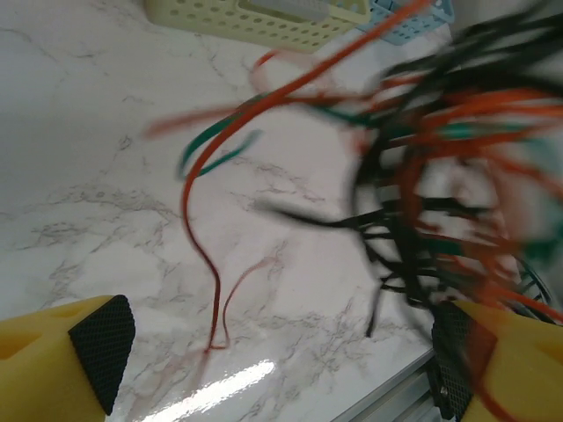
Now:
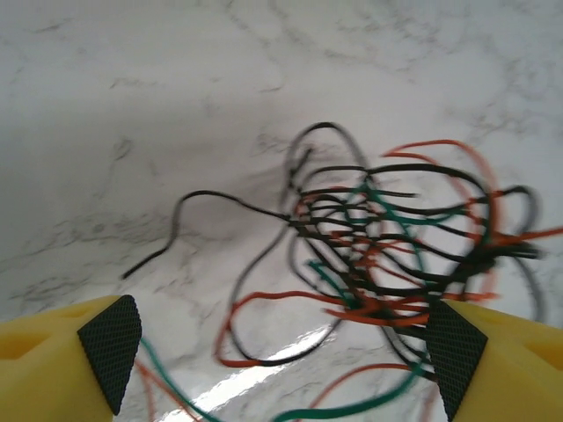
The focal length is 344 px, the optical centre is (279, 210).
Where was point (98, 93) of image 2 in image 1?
[112, 103]
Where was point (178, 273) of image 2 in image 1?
[152, 237]
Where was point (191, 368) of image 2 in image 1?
[153, 307]
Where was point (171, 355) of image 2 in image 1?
[139, 295]
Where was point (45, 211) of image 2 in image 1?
[64, 176]
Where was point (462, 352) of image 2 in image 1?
on the gripper
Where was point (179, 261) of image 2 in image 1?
[154, 228]
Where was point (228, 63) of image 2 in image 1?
[206, 98]
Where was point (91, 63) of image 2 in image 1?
[111, 83]
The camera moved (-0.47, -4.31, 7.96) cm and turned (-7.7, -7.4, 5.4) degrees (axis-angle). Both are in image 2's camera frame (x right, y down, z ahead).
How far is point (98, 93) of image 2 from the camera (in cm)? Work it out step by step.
Same point in image 1: (112, 103)
Lens distortion: small
Without the rotation = (112, 103) rotated by (7.7, 7.4, -5.4) degrees = (146, 72)
Parallax in x = 146 − 98 = 48 px
Pixels from centre = 146 − 279 = -133 px
Depth = (focal length × move right − pixels from centre × move ahead) / parallax = (344 × (-0.47) − (-133) × 7.96) / 48 = (-161.68 − (-1058.68)) / 48 = 897 / 48 = 18.7 cm
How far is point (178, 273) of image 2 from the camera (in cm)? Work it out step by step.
Same point in image 1: (152, 237)
Lens distortion: small
Without the rotation = (152, 237) rotated by (7.7, 7.4, -5.4) degrees = (202, 200)
Parallax in y = 200 − 273 = -73 px
Pixels from centre = 200 − 210 = -10 px
Depth = (focal length × move down − pixels from centre × move ahead) / parallax = (344 × (-4.31) − (-10) × 7.96) / (-73) = (-1482.64 − (-79.6)) / (-73) = -1403.04 / (-73) = 19.2 cm
